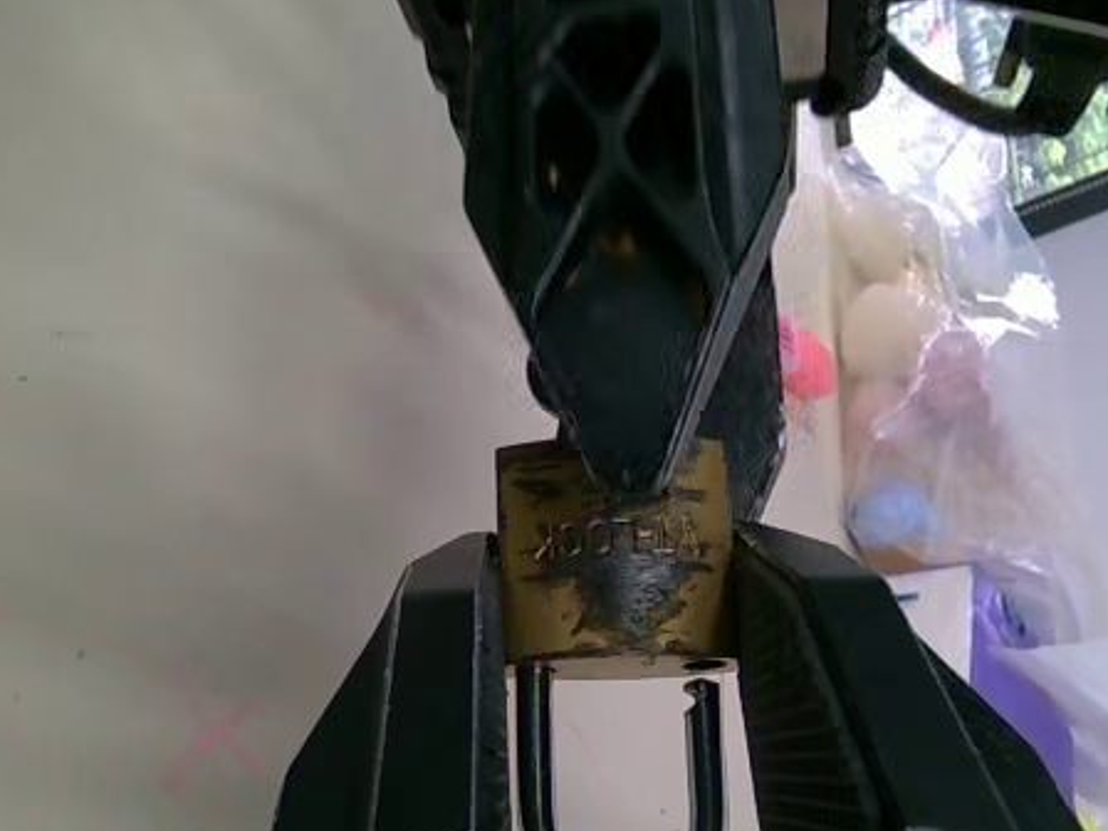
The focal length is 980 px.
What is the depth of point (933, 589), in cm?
43.5
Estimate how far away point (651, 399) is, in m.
0.089
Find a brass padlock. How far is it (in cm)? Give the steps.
Location: (614, 577)
Opposite edges: (502, 561), (727, 557)
Size in pixels = sqrt((727 - 502)^2 + (561 - 557)^2) = 225 px
Physical size ≈ 2.2 cm
Distance = focal length * physical size / size in pixels = 980 * 2.2 / 225 = 9.6 cm
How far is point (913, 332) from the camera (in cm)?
52.8
